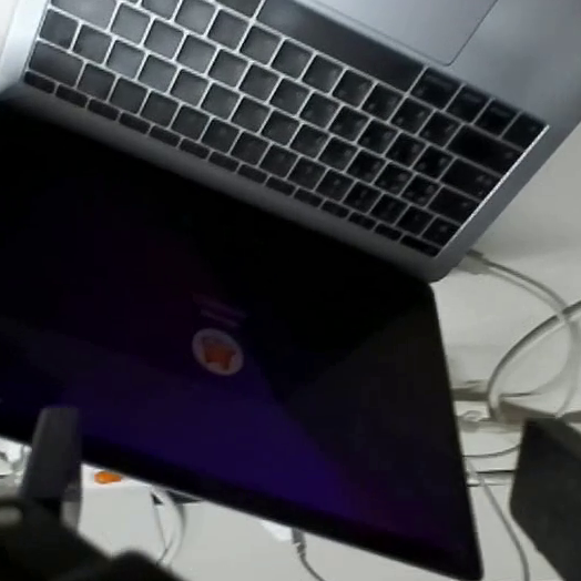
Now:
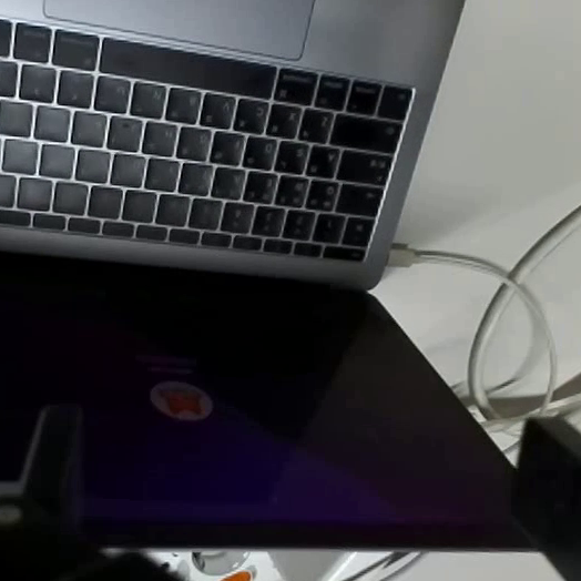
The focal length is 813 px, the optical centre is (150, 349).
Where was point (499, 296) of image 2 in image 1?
[548, 323]
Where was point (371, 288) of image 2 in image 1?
[433, 282]
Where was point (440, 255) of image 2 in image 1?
[509, 273]
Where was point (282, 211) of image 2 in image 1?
[377, 192]
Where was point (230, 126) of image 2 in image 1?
[358, 105]
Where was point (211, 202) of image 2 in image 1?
[316, 165]
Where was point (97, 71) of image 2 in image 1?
[253, 19]
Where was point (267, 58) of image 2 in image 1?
[419, 55]
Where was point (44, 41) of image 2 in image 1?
out of view
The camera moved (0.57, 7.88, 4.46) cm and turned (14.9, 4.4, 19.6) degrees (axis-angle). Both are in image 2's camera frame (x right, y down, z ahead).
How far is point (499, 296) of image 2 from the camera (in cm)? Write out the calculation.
Same point in image 1: (548, 323)
Lens distortion: small
With the camera's turn undone = (548, 323) rotated by (-14.9, -4.4, -19.6) degrees = (480, 411)
Parallax in y = 411 - 296 = 115 px
Pixels from centre = 411 - 349 = 62 px
Depth = (focal length * move down - pixels from centre * move ahead) / parallax = (813 * 7.88 - 62 * 4.46) / 115 = (6406.44 - 276.52) / 115 = 6129.92 / 115 = 53.3 cm
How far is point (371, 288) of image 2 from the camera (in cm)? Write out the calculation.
Same point in image 1: (433, 282)
Lens distortion: small
With the camera's turn undone = (433, 282) rotated by (-14.9, -4.4, -19.6) degrees = (363, 411)
Parallax in y = 411 - 288 = 123 px
Pixels from centre = 411 - 349 = 62 px
Depth = (focal length * move down - pixels from centre * move ahead) / parallax = (813 * 7.88 - 62 * 4.46) / 123 = (6406.44 - 276.52) / 123 = 6129.92 / 123 = 49.8 cm
